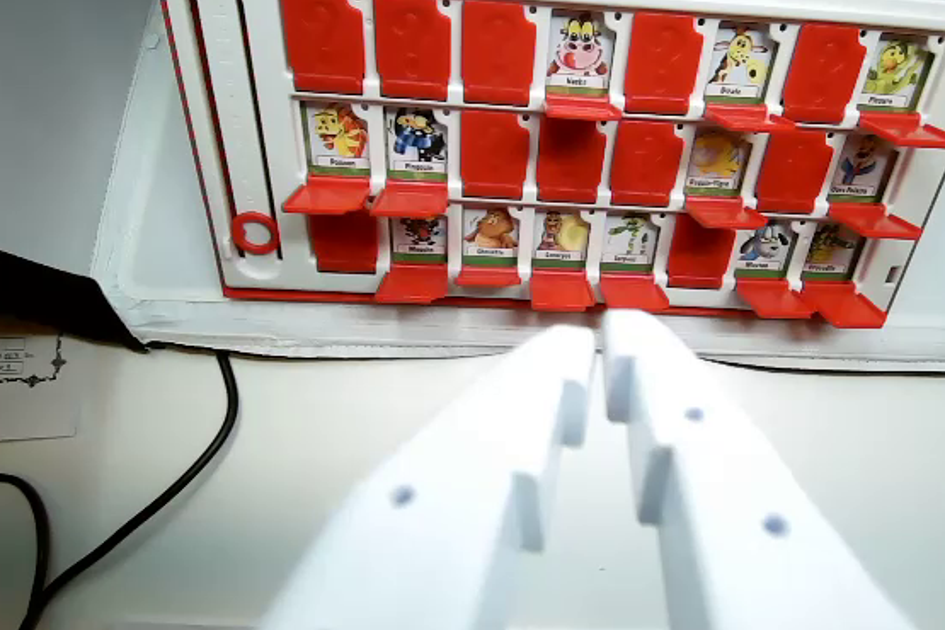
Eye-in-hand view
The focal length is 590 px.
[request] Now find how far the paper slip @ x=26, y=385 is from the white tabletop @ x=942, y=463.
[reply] 43.2 centimetres
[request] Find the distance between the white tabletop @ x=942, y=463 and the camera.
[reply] 29.2 centimetres
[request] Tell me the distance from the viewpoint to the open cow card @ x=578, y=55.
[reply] 23.0 centimetres
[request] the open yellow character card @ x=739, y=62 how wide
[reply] 2.5 centimetres
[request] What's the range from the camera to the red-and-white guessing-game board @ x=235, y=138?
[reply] 23.3 centimetres
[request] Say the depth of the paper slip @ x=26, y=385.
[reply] 26.4 centimetres
